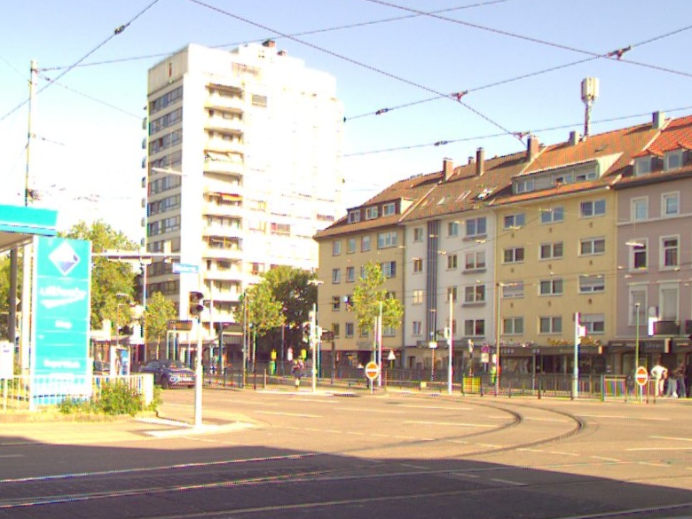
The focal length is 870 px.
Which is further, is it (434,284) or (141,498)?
(434,284)

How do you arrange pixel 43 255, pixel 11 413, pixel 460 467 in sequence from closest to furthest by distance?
pixel 460 467 → pixel 11 413 → pixel 43 255

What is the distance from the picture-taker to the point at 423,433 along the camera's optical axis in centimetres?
1618

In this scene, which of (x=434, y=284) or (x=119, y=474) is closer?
(x=119, y=474)

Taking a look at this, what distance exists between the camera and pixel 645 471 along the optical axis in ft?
37.6

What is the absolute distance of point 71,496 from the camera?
24.9 feet

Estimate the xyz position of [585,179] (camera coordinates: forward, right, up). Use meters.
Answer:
(69.94, 17.08, 5.44)

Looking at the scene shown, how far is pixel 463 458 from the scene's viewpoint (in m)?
12.0

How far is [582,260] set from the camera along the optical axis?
231 ft

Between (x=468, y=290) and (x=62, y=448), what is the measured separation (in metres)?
67.4

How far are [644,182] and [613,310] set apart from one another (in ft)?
29.0

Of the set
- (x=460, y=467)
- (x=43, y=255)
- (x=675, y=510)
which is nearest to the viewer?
(x=675, y=510)

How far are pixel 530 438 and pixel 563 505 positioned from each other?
6993 mm

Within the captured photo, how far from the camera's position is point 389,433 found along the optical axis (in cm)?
1585

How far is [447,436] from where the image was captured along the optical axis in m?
15.4

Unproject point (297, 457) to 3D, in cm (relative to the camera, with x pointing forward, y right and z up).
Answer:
(1149, -65, -251)

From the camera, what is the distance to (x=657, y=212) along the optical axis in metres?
66.3

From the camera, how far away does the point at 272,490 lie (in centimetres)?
859

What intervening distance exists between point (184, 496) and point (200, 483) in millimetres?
979

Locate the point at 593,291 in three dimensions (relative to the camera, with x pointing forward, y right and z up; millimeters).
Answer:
(69334, 17795, -2478)

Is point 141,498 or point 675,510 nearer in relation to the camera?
point 141,498

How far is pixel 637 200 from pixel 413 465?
60215 mm

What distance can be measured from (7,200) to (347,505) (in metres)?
17.6
